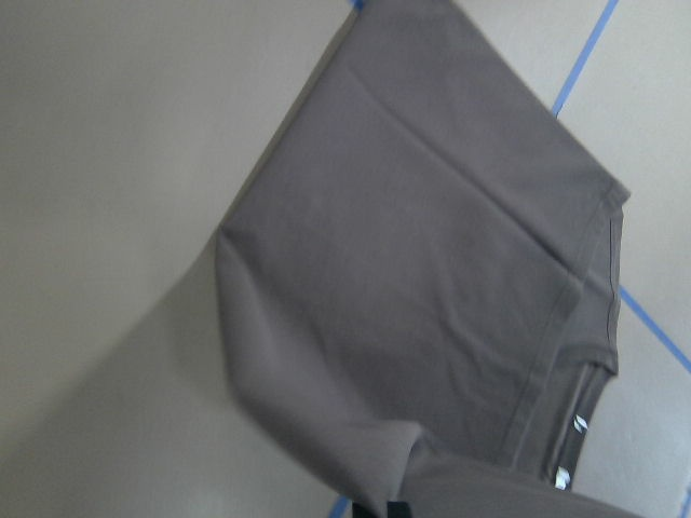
- For my depth test, please say which of the point at (343, 95) and the point at (62, 223) is the farther object.
- The point at (343, 95).
- Need to know how much deeper the point at (572, 323) is than the point at (286, 157).
- 127 millimetres.
- Check whether the distance from the camera to the point at (400, 125) is below 200 millimetres. Answer yes or no.
- No.
- the depth at the point at (194, 81)?
- 314 millimetres.
